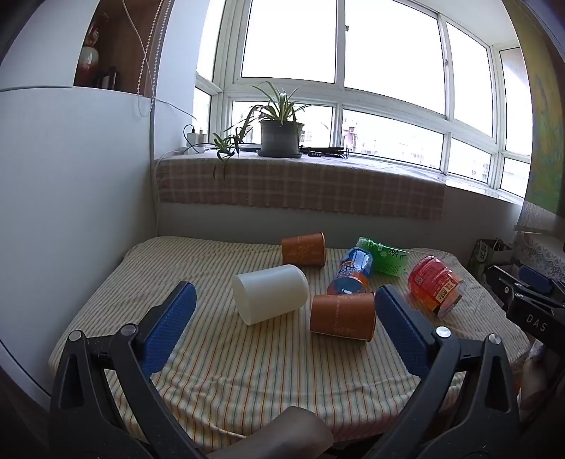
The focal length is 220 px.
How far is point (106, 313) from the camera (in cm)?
23.9
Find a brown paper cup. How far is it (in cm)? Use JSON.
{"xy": [348, 316], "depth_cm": 24.3}
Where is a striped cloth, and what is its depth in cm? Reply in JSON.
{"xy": [228, 376], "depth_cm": 20.0}
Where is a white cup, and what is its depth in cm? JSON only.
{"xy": [265, 293], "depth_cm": 26.7}
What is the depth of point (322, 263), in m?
0.418
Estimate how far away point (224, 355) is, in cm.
22.8
